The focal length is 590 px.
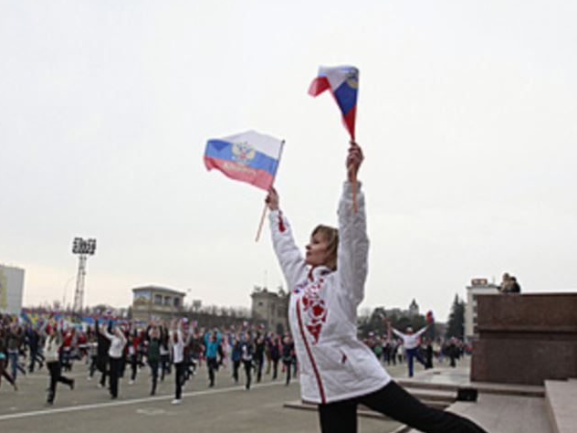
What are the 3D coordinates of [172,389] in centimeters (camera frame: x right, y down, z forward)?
(-344, 510, 1740)

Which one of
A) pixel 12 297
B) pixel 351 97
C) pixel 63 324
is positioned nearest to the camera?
pixel 351 97

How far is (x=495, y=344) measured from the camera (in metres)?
12.6

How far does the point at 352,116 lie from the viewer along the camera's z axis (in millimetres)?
3948

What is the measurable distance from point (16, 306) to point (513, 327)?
75.2 m

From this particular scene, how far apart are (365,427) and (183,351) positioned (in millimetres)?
7388

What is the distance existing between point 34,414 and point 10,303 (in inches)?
2812

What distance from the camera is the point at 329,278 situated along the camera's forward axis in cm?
355

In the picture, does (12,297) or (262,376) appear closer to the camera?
(262,376)

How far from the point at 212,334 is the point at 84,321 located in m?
24.8

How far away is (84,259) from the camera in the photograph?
6910 centimetres

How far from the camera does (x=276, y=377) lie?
24.6m

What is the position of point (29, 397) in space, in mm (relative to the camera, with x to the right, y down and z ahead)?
(-6120, 4281, 13862)

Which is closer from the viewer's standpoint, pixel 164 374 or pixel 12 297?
pixel 164 374

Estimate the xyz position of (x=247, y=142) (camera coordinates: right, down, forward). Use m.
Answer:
(-0.38, -0.70, 5.55)

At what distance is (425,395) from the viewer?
11.5 meters

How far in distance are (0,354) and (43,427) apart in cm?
599

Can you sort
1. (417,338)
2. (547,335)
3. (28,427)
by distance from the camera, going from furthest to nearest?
1. (417,338)
2. (547,335)
3. (28,427)

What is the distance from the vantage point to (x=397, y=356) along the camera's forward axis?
190 feet

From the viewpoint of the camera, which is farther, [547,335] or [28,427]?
[547,335]

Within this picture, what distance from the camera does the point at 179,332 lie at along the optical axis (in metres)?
16.1

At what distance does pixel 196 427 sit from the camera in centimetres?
968

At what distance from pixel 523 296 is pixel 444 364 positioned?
3823 cm
